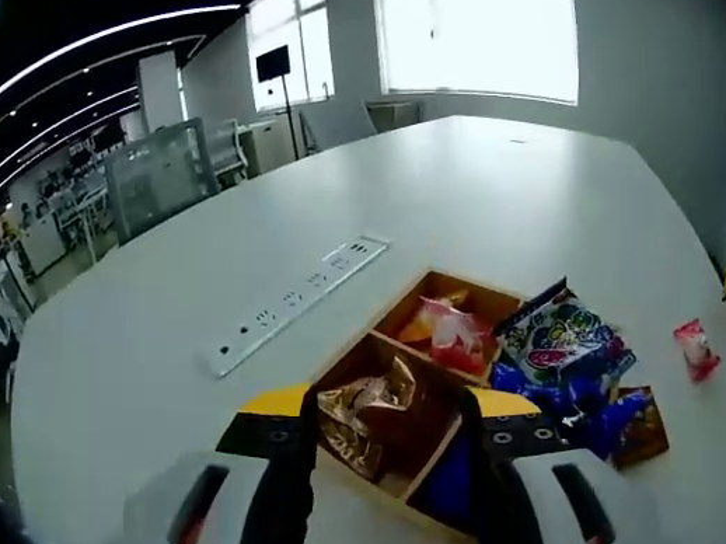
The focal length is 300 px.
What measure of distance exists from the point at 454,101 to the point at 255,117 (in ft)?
9.464

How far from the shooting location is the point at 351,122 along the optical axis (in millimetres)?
1419

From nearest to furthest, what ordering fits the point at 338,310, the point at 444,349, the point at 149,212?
the point at 444,349, the point at 338,310, the point at 149,212

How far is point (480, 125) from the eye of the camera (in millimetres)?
1251

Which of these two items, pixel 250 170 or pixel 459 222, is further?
pixel 250 170

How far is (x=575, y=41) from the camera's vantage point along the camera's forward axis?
1112 millimetres

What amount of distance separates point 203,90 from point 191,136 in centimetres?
478.0

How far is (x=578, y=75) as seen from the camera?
1256mm

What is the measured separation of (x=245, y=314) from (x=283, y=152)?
3.098 m

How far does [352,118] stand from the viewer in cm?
143.3

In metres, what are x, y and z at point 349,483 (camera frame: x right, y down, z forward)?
(-0.010, 0.119, 0.135)

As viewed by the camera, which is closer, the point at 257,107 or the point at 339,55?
the point at 339,55

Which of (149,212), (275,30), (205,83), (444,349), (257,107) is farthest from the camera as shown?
(205,83)

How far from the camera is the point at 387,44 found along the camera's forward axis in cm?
207.1

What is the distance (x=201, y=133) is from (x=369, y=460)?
3.622 feet

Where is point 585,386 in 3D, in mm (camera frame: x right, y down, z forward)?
(128, 70, 127)

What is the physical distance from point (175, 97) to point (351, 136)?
432.4cm

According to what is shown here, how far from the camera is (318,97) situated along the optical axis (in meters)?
2.856

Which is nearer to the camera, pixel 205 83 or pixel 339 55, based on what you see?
pixel 339 55

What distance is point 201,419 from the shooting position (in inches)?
8.47

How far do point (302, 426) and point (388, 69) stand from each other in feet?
9.376

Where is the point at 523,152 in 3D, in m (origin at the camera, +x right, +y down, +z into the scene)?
(0.513, -0.382, 0.790)

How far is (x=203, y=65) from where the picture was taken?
3713 mm
